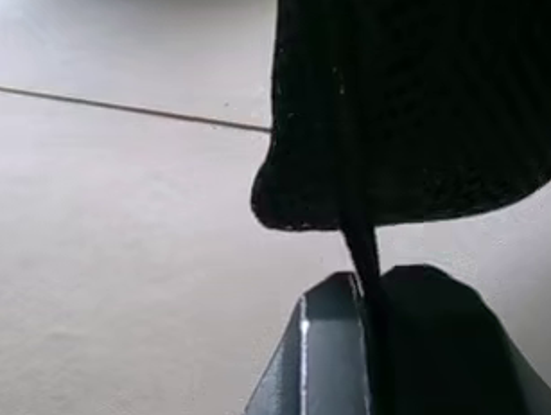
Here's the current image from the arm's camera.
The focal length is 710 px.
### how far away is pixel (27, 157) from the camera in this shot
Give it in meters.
Roughly 0.224 meters.

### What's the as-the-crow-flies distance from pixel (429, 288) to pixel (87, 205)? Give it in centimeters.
Roughly 13.5 centimeters.

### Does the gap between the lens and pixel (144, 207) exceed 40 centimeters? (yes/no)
No.

